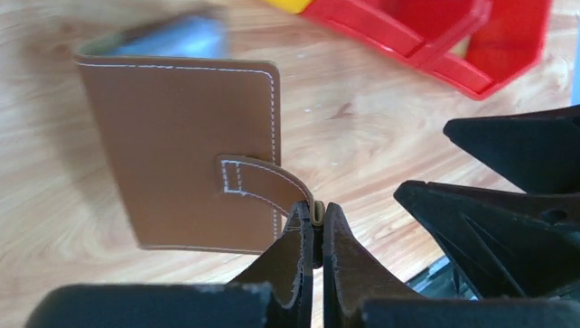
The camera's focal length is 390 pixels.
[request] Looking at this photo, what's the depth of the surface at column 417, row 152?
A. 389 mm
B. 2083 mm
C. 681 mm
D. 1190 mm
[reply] A. 389 mm
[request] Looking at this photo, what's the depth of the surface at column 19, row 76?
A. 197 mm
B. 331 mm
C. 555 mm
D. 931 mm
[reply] A. 197 mm
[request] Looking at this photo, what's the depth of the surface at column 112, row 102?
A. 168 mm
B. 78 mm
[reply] A. 168 mm
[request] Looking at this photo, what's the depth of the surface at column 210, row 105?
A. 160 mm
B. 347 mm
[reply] A. 160 mm
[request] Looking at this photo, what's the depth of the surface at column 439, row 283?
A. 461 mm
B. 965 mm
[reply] A. 461 mm
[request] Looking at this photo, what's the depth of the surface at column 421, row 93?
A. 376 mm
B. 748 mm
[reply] A. 376 mm
